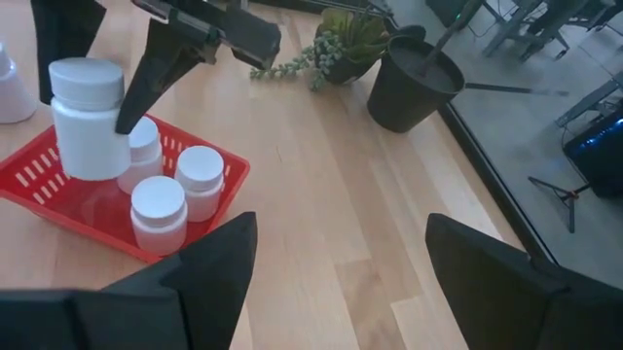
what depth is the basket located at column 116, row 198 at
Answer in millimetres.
282mm
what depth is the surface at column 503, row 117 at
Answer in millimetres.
2405mm
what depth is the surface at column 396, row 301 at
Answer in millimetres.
319mm
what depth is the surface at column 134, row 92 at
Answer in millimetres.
185mm
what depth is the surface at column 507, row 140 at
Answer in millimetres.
2231mm
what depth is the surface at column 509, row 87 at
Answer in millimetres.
2736mm
